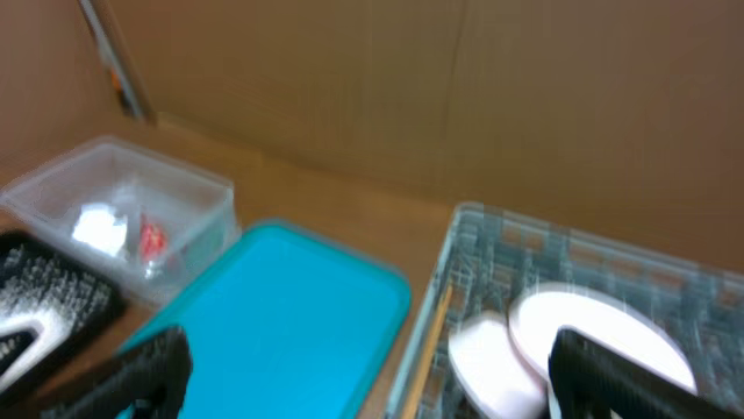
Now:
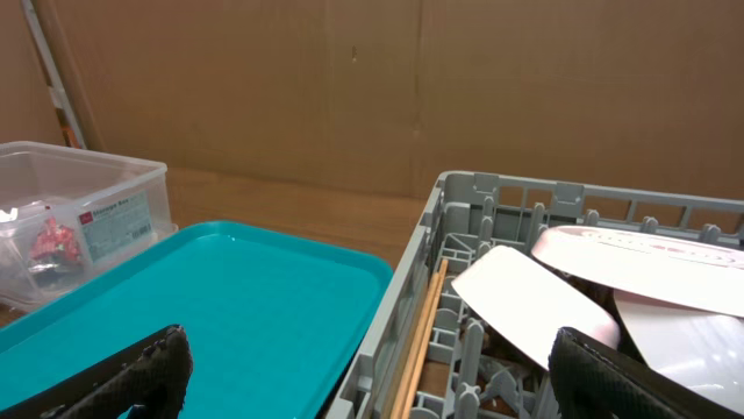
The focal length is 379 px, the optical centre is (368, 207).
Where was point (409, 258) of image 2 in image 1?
[422, 321]
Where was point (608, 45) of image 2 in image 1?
[622, 114]
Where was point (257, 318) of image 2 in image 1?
[311, 326]
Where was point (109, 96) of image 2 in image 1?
[160, 70]
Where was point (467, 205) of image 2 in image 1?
[475, 237]
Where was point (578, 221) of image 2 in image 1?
[560, 265]
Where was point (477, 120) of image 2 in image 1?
[496, 152]
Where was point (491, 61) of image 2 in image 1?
[515, 108]
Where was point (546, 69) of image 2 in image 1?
[564, 123]
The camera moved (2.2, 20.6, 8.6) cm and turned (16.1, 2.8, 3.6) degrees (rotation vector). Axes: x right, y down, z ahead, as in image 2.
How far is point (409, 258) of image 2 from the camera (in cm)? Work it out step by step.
In image 1: (422, 321)
Lens distortion: small
With the camera's turn undone = (422, 321) rotated by (-16.1, -2.8, -3.6) degrees = (421, 446)
Parallax in y = 446 - 258 = 188 px
Pixels from centre = 446 - 207 = 239 px
Depth = (focal length × move down - pixels from centre × move ahead) / parallax = (379 × 20.6 - 239 × 8.6) / 188 = (7807.4 - 2055.4) / 188 = 5752 / 188 = 30.6 cm
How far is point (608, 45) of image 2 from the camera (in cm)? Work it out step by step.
In image 1: (622, 114)
Lens distortion: small
With the camera's turn undone = (622, 114) rotated by (-16.1, -2.8, -3.6) degrees = (586, 209)
Parallax in y = 209 - 45 = 164 px
Pixels from centre = 209 - 207 = 2 px
Depth = (focal length × move down - pixels from centre × move ahead) / parallax = (379 × 20.6 - 2 × 8.6) / 164 = (7807.4 - 17.2) / 164 = 7790.2 / 164 = 47.5 cm
